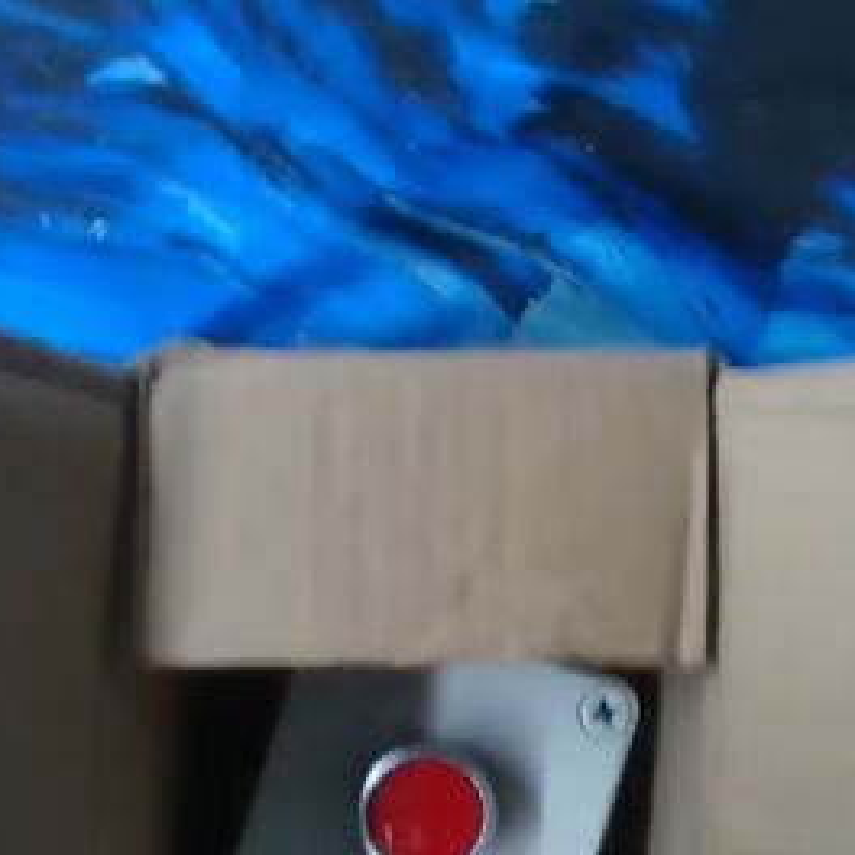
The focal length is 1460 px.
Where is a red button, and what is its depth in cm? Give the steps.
Position in the image: (429, 811)
Opposite edges: (367, 817), (484, 817)
Size in the image = 484 - 367 = 117 px
Physical size ~ 2.3 cm
Depth = focal length * physical size / size in the image = 1460 * 2.3 / 117 = 28.7 cm
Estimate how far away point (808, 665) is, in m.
0.24
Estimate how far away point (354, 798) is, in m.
0.30
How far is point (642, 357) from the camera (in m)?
0.26
